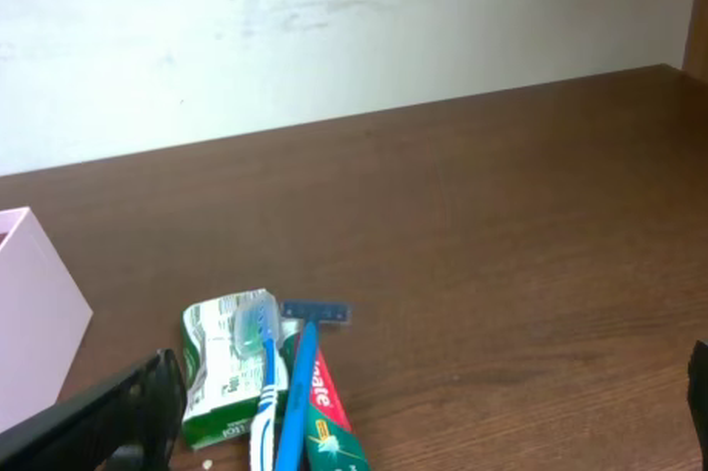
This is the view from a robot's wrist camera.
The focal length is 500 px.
Does the toothpaste tube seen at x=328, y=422 lie to the left of the claw here? Return a boolean.
=> True
Quick check: if the gripper pushes 0.29m straight ahead, do the fingertips stop short of the small green-and-white Dettol carton seen at x=222, y=376? Return a boolean.
=> False
Does 0.25m of forward motion overshoot the toothpaste tube, in terms of where the gripper's fingertips end up? Return a boolean.
=> True
